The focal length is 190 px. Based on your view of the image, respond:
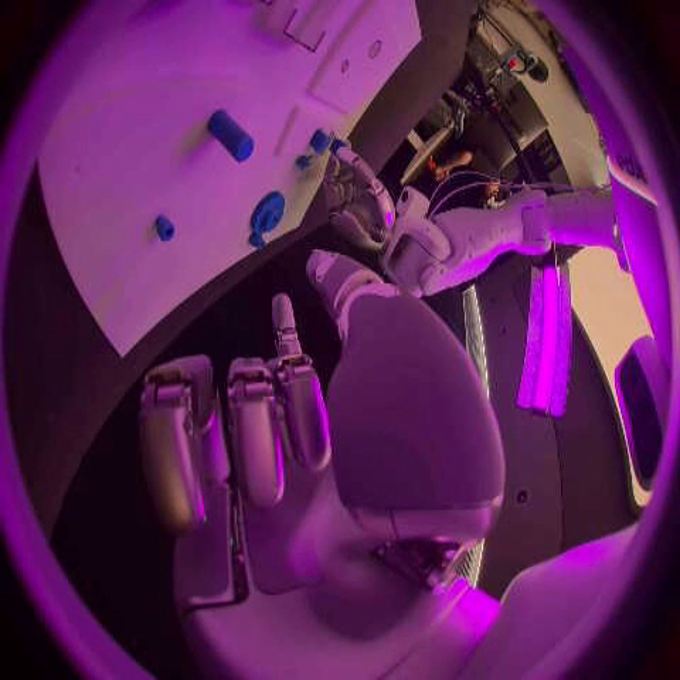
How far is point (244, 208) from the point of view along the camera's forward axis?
208 mm

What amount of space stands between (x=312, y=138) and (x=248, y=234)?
0.482ft

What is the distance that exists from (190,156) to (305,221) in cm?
36.6

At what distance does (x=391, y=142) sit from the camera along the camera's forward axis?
0.46m

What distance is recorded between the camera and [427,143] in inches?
44.89

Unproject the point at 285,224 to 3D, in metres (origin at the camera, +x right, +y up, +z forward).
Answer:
(-0.101, 0.186, 0.355)

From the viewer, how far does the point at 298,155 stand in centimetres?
20.2

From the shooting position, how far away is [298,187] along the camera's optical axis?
282 mm

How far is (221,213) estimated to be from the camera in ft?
0.58

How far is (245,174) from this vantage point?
0.17m

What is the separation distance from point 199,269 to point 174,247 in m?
0.07

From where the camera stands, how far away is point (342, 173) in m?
0.25

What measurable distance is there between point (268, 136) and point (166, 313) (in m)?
0.21

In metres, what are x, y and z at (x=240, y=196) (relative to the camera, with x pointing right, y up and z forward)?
(-0.111, 0.133, 0.184)

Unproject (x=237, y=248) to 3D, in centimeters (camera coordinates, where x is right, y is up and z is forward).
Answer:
(-15.1, 11.1, 26.0)

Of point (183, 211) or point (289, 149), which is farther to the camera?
point (289, 149)

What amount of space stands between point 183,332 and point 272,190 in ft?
0.78

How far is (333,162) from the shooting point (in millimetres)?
248

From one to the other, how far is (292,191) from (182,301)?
0.719 ft
